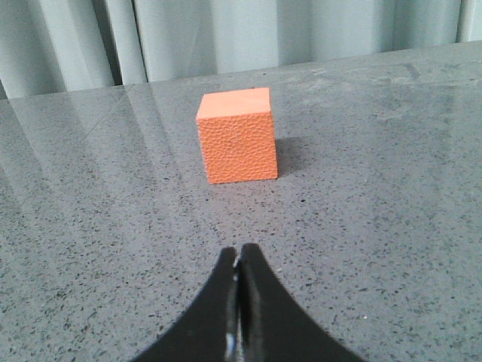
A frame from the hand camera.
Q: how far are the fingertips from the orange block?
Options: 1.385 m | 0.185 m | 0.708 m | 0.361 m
0.185 m
